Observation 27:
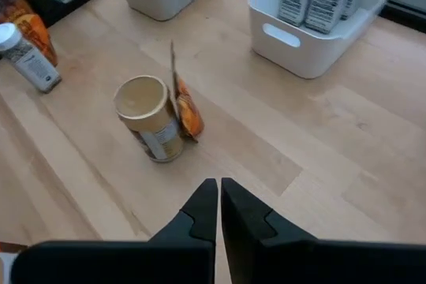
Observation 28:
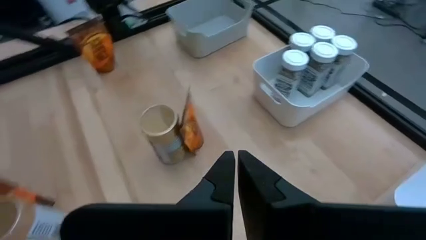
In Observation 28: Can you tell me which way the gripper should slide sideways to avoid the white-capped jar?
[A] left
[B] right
[A]
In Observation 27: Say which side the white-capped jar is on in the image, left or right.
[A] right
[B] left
[B]
